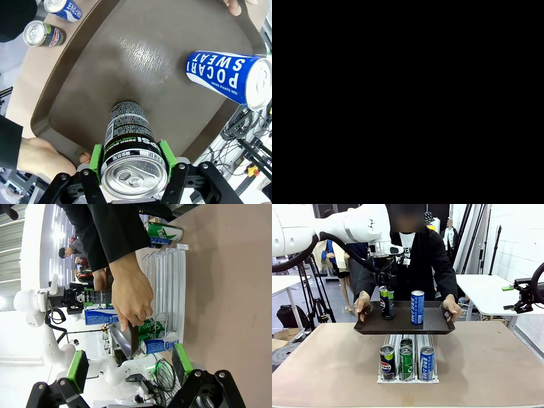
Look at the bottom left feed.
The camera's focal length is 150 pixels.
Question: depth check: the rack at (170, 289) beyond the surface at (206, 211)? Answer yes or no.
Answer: yes

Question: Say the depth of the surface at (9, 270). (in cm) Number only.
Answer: 285.2

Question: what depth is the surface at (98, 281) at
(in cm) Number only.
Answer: 66.8

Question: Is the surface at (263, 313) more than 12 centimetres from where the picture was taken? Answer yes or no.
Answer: yes

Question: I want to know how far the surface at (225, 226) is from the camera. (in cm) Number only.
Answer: 30.5

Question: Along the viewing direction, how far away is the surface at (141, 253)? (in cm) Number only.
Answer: 86.5

